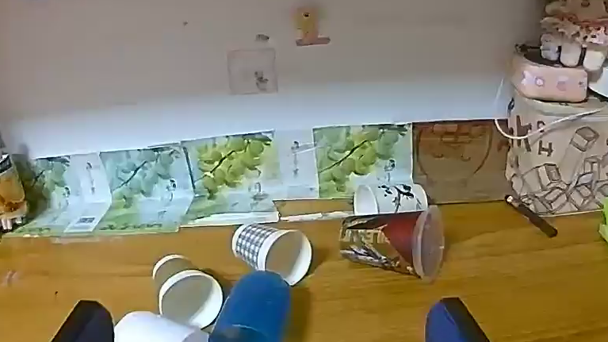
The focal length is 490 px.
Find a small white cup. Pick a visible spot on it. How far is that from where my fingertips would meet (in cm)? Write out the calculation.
Where the fingertips would meet: pixel (276, 310), depth ≈ 12.9 cm
Small white cup: pixel (261, 246), depth ≈ 55.8 cm
Ahead = object depth - fingertip depth = 55.8 - 12.9 = 42.9 cm
Right of the fingertips ≈ -1.3 cm
Down from the fingertips ≈ 4.5 cm
Straight-line distance = √(ahead² + right² + down²) = √(42.9² + (-1.3)² + 4.5²) = 43.2 cm
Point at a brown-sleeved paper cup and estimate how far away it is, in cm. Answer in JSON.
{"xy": [407, 243], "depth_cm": 52.3}
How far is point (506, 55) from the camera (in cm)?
66.5
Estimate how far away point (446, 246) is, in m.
0.605
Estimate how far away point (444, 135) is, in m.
0.732
